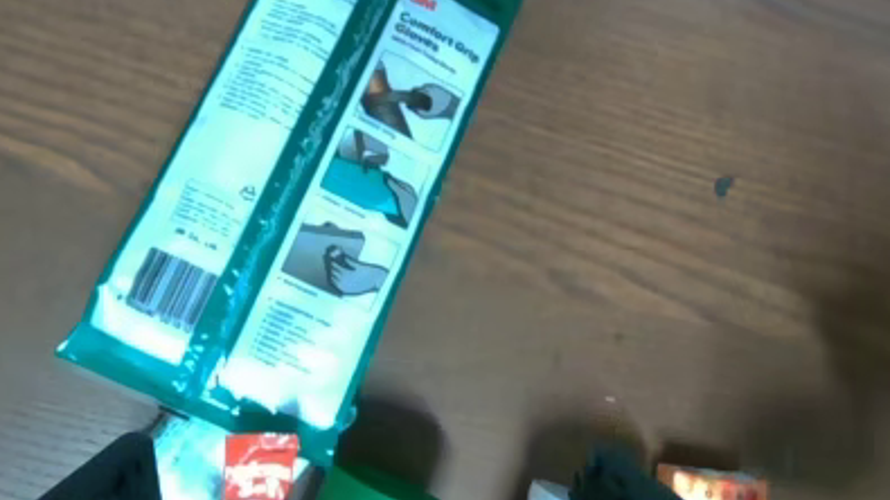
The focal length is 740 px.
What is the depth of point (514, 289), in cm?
40.8
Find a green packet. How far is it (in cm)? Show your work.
Pixel: (230, 323)
Opposite edges: (196, 110), (421, 230)
Apparent size = sqrt((421 - 196)^2 + (230 - 110)^2) = 255 px
Physical size: about 13.2 cm
Distance from the camera = focal length * physical size / apparent size = 740 * 13.2 / 255 = 38.3 cm
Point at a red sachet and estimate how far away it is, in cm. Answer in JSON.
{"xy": [262, 456], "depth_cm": 33.7}
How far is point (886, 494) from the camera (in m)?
0.425
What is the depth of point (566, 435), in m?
0.403
